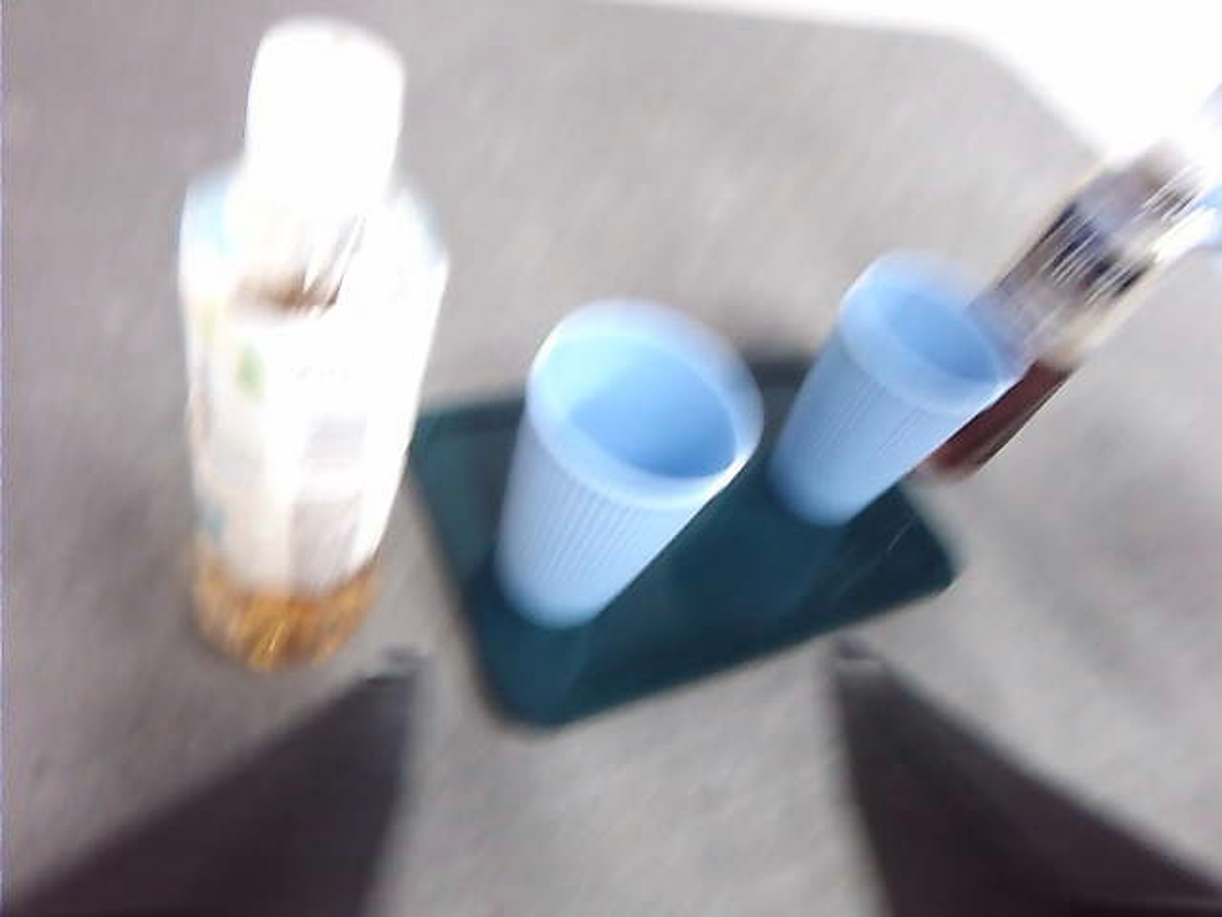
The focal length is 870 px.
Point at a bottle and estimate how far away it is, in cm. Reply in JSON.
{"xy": [312, 256], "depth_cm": 19.6}
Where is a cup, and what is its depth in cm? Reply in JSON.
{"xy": [642, 419], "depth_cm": 35.8}
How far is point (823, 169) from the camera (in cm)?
73.3
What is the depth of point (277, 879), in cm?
8.0
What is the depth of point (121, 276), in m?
0.434
